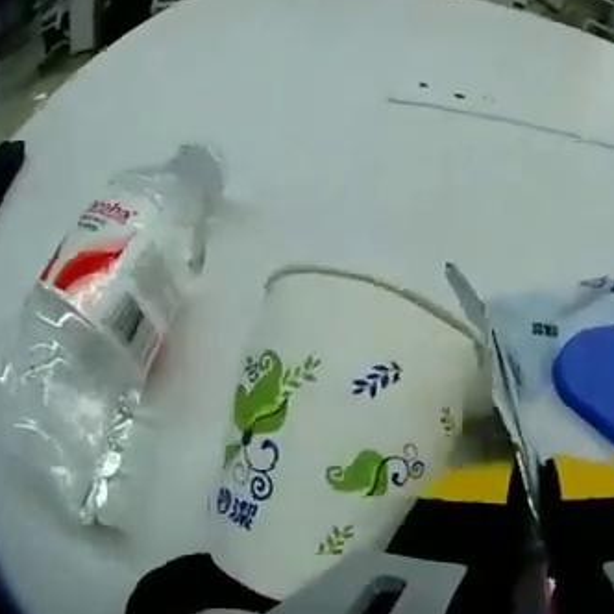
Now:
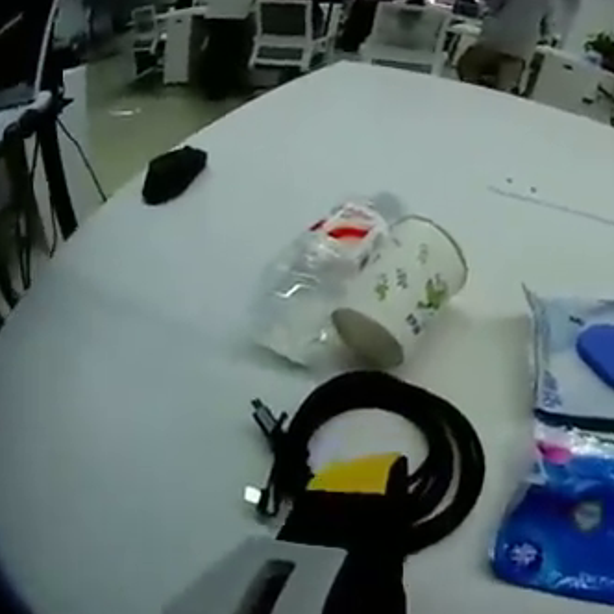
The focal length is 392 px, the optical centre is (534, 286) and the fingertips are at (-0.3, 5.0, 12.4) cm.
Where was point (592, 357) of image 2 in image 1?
[585, 403]
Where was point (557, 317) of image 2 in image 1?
[517, 332]
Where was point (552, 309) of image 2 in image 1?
[498, 323]
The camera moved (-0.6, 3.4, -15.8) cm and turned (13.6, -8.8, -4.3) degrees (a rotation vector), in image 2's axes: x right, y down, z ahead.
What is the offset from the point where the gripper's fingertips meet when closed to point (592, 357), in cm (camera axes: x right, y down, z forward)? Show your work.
Same point in image 1: (585, 403)
Lens distortion: small
Without the rotation = (585, 403) rotated by (-13.6, 8.8, 4.3) degrees = (643, 527)
Shift in y = 527 - 357 = 170 px
Pixels from centre = 527 - 286 = 241 px
Depth = (focal length × move down - pixels from centre × move ahead) / shift = (392 × 3.4 - 241 × (-15.8)) / 170 = (1332.8 - (-3807.8)) / 170 = 5140.6 / 170 = 30.2 cm
Right of the camera = (x - centre x) × depth / focal length = (592 - 534) × 30.2 / 392 = 4.5 cm
Down from the camera = (y - centre y) × depth / focal length = (357 - 286) × 30.2 / 392 = 5.5 cm
From the fingertips = (right, down, depth) - fingertips = (4.5, 5.5, 30.2) - (-0.3, 5.0, 12.4) = (4.8, 0.5, 17.8) cm
Would closing now pinch that exact spot? no
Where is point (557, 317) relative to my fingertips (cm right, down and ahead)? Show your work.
Same point in image 1: (517, 332)
Lens distortion: small
Without the rotation = (517, 332) rotated by (-13.6, 8.8, 4.3) degrees = (571, 432)
Shift in y = 432 - 317 = 115 px
Pixels from centre = 432 - 286 = 146 px
Depth = (focal length × move down - pixels from centre × move ahead) / shift = (392 × 3.4 - 146 × (-15.8)) / 115 = (1332.8 - (-2306.8)) / 115 = 3639.6 / 115 = 31.6 cm
Right of the camera = (x - centre x) × depth / focal length = (557 - 534) × 31.6 / 392 = 1.9 cm
Down from the camera = (y - centre y) × depth / focal length = (317 - 286) × 31.6 / 392 = 2.5 cm
From the fingertips = (right, down, depth) - fingertips = (1.9, 2.5, 31.6) - (-0.3, 5.0, 12.4) = (2.2, -2.5, 19.2) cm
Would closing now pinch that exact spot? no
